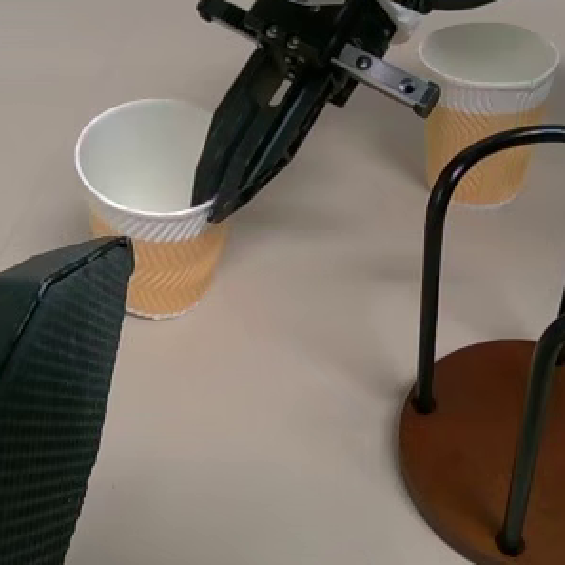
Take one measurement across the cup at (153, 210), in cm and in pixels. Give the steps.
Actual size ≈ 10.6 cm
Edges: (135, 102), (171, 316)
Size in the image = √((171 - 135)² + (316 - 102)²) = 217 px
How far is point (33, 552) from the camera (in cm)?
7.1
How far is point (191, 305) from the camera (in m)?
0.364
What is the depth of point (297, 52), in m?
0.313
